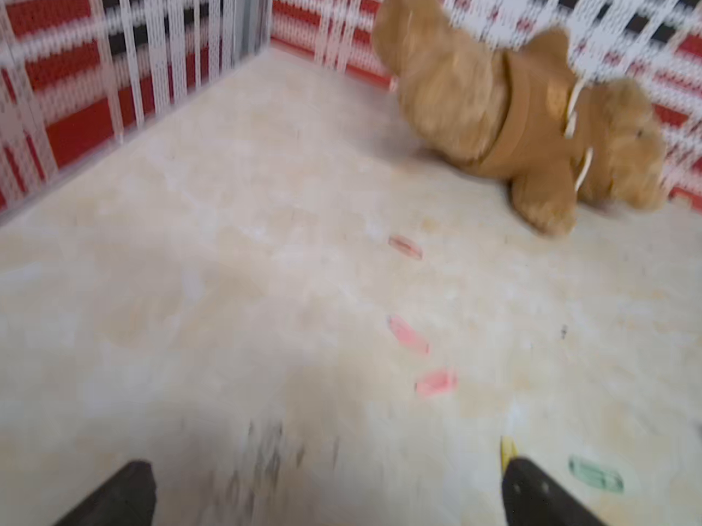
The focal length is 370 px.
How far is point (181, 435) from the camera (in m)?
0.165
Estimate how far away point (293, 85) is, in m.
0.424
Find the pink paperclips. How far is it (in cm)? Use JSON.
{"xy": [406, 335], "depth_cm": 22.9}
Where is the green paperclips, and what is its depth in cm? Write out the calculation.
Position in the image: (595, 473)
Edges: (567, 465), (624, 487)
Size in the image = sqrt((624 - 567)^2 + (487 - 465)^2) = 61 px
True size ≈ 3.2 cm
Distance = focal length * true size / size in the image = 370 * 3.2 / 61 = 19.4 cm
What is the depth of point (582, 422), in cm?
21.6
